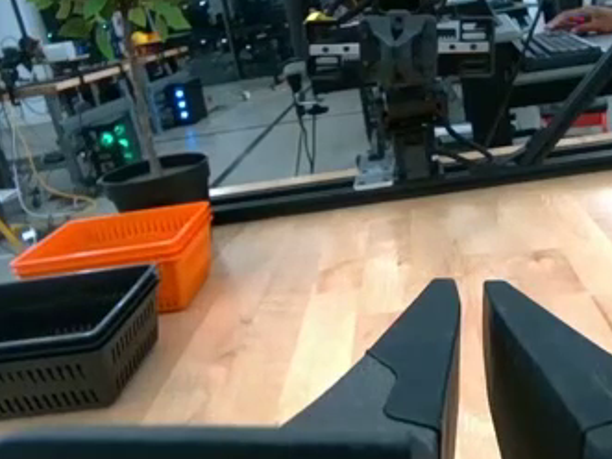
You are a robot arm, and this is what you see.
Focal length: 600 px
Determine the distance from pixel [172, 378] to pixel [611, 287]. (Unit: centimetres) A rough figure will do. 35 cm or so.
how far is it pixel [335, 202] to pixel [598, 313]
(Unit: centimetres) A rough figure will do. Looks like 41 cm.
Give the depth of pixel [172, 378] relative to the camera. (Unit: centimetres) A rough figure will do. It's roughly 48 cm from the lens.
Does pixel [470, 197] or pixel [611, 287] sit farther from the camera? Looks like pixel [470, 197].
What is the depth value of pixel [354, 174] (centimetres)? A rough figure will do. The camera is 85 cm from pixel [354, 174].
